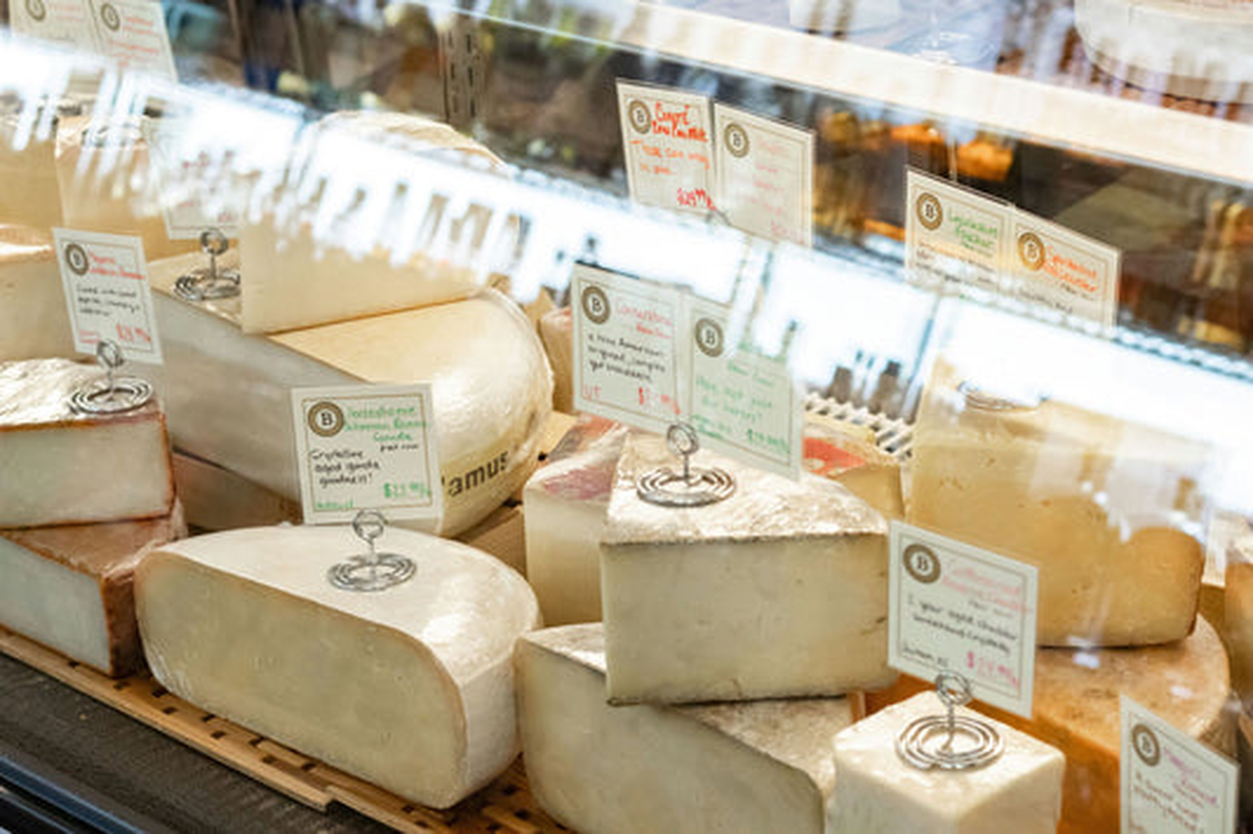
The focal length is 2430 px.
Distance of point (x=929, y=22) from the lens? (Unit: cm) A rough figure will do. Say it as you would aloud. One hundred forty-four centimetres.
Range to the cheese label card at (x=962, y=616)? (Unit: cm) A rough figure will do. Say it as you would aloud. One hundred eighteen centimetres.
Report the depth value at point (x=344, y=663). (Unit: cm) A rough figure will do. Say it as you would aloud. One hundred thirty-four centimetres.
